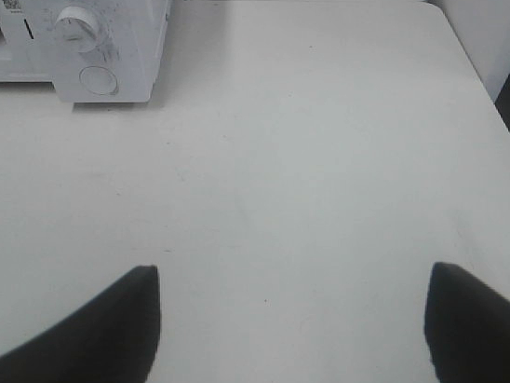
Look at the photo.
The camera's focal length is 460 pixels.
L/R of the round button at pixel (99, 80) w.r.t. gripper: Left
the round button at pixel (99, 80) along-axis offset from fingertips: 15.0 inches
